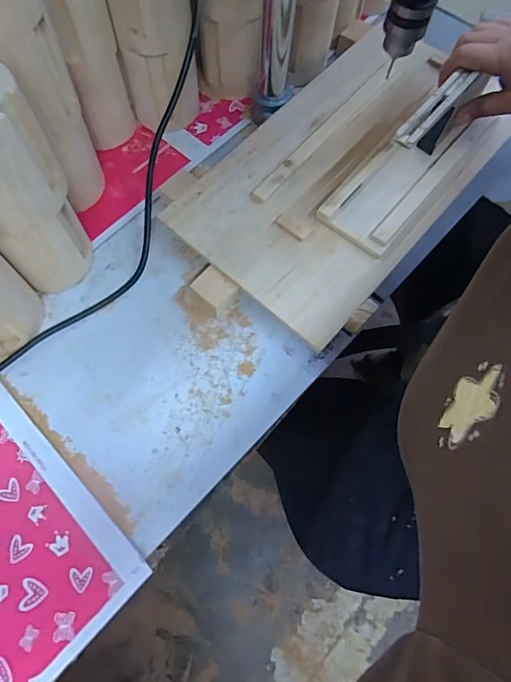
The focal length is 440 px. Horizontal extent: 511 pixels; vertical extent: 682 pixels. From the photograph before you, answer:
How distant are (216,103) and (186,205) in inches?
7.14

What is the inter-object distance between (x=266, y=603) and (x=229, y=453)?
727mm

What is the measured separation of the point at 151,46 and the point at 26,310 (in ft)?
0.917

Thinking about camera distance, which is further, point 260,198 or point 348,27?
point 348,27

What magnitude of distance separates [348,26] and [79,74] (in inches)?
13.39

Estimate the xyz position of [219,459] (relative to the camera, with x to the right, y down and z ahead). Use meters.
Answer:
(-0.032, 0.102, 0.395)

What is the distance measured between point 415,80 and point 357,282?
277 millimetres

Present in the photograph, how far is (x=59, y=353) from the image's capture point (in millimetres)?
420

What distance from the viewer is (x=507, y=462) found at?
197 millimetres

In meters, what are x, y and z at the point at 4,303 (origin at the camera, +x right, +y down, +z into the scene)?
(-0.209, -0.032, 0.357)

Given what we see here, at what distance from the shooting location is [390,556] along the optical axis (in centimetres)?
49.0

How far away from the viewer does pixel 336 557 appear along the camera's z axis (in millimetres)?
519

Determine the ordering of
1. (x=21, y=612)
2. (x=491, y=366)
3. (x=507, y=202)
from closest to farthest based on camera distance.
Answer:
(x=491, y=366) → (x=21, y=612) → (x=507, y=202)

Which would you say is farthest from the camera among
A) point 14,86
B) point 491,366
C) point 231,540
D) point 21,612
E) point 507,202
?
point 507,202

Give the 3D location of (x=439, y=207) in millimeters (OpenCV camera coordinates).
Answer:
(190, -140, 462)

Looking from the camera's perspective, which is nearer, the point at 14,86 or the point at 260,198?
the point at 14,86

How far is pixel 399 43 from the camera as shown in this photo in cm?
33.5

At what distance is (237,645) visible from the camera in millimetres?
947

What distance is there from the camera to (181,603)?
973mm

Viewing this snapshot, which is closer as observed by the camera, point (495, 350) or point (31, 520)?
point (495, 350)

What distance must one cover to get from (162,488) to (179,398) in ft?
0.254

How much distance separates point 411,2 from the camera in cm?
30.4

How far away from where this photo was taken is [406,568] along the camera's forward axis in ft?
1.609
